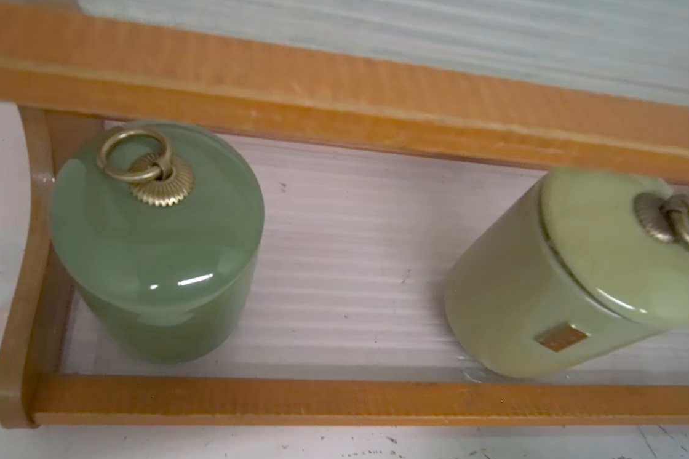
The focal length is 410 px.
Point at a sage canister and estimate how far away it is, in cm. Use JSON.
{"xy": [151, 262], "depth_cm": 13.6}
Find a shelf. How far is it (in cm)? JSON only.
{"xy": [279, 96], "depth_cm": 8.7}
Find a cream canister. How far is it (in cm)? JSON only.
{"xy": [552, 287], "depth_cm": 16.9}
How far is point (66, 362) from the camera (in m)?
0.207
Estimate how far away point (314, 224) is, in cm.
25.8
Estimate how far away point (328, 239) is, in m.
0.255
